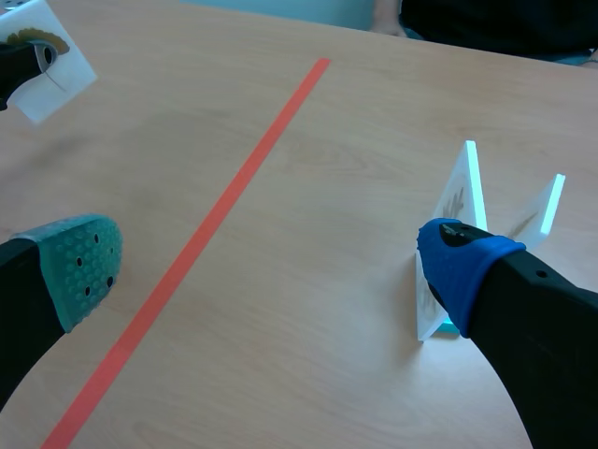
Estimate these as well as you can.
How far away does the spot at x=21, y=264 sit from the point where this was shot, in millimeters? The spot at x=21, y=264 sits about 77 millimeters away.
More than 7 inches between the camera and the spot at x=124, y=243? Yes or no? yes
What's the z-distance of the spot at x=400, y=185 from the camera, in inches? The spot at x=400, y=185 sits about 16.4 inches away.
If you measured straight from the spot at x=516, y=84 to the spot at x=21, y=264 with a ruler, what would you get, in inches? Around 23.2 inches, point to point.
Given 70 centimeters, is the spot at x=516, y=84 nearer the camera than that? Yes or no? yes
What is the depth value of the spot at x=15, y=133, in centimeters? It's about 51.2 centimeters away.
